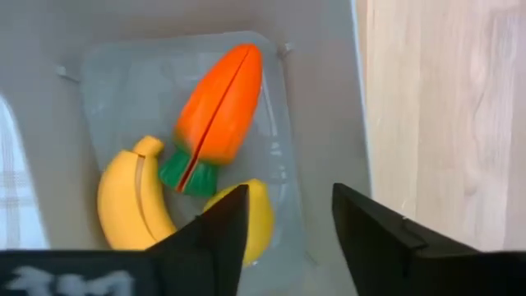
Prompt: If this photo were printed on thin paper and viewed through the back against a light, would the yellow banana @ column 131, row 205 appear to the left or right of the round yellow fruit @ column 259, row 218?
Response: right

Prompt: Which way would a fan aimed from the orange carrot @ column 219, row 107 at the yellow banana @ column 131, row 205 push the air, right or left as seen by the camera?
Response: left

